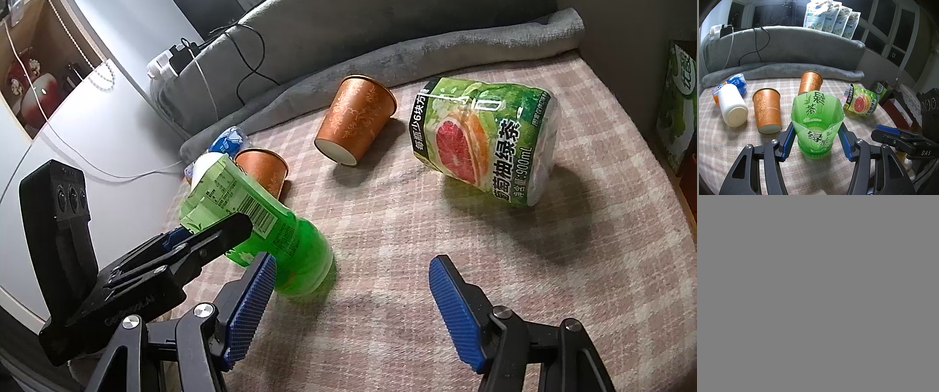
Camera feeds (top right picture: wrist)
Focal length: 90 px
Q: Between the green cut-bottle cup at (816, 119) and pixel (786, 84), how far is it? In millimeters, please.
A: Roughly 222 mm
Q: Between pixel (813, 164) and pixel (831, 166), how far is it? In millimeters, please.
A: Roughly 38 mm
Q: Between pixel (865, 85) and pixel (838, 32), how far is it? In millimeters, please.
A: Roughly 412 mm
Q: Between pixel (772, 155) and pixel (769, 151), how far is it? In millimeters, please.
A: Roughly 5 mm
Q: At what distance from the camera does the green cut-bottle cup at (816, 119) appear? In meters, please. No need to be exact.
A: Roughly 0.14 m
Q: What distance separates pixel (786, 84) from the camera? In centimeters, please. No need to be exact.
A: Roughly 32 cm
